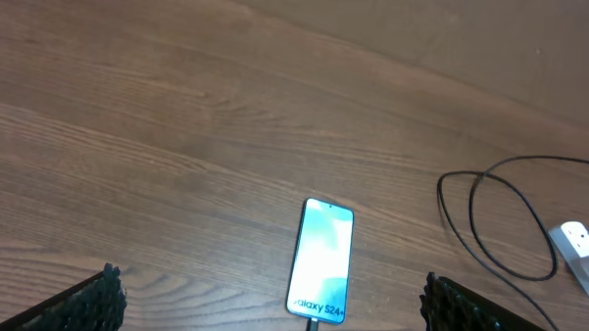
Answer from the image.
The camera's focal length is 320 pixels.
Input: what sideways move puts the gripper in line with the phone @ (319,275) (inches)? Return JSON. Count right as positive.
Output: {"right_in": 2.2}
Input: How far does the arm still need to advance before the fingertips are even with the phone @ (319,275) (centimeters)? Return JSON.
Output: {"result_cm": 24.2}
